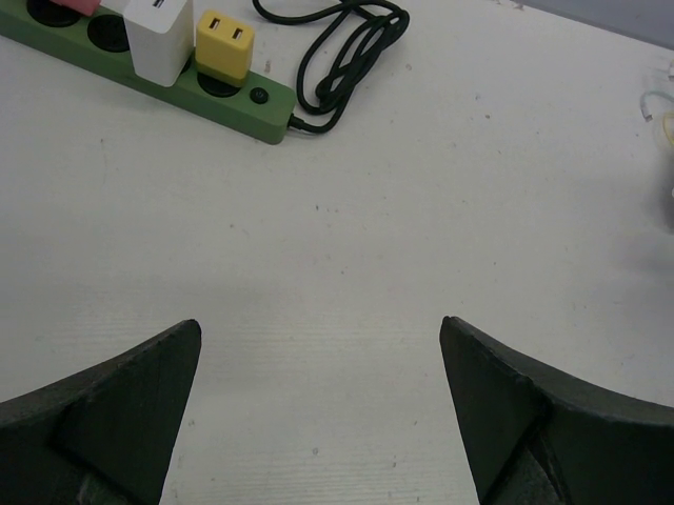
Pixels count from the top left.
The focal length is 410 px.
Compared with the point at x=559, y=178, is the strip at x=242, y=100 closer to the camera? Reply YES or NO.
YES
Depth estimate for the point at x=520, y=87, please. Tell me briefly.
Around 511 millimetres.
What distance is the point at x=297, y=204 from the camera at? Tell me briefly.
It's about 366 millimetres away.
ok so the point at x=393, y=52 and the point at x=404, y=391, which one is further away from the camera in this shot
Tell me briefly.
The farther one is the point at x=393, y=52.
Give me the depth of the point at x=567, y=446. Tell me briefly.
Maybe 68 millimetres.
Can you estimate how far the point at x=520, y=87 is from the strip at x=242, y=100? Tell me briefly.
Around 357 millimetres.
What's the distance between the point at x=567, y=446 and the point at x=393, y=52? Tell me briefly.
They're about 475 millimetres apart.
